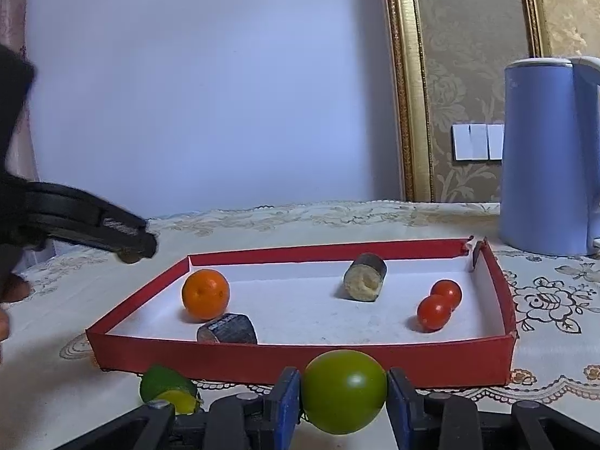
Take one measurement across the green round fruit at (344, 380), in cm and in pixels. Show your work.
True size ≈ 3.0 cm
Edges: (344, 349), (344, 435)
Size in pixels = 435 − 349 = 86 px
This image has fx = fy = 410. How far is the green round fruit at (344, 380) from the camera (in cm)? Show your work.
Distance from the camera = focal length × true size ÷ size in pixels = 410 × 3.0 ÷ 86 = 14.3 cm
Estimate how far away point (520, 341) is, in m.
0.278
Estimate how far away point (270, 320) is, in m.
0.351
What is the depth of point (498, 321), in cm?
28.0
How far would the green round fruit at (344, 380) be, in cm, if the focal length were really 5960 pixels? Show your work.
Distance from the camera = focal length × true size ÷ size in pixels = 5960 × 3.0 ÷ 86 = 207.9 cm
